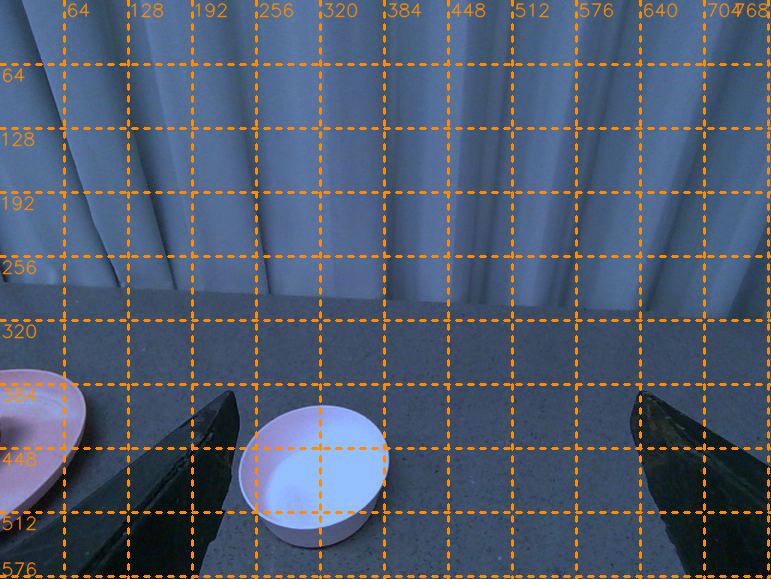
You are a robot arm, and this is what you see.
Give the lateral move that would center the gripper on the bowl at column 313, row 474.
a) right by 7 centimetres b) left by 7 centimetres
b)
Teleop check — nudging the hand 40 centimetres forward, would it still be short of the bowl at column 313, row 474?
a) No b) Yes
a)
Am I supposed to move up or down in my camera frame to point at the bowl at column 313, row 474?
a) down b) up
a)
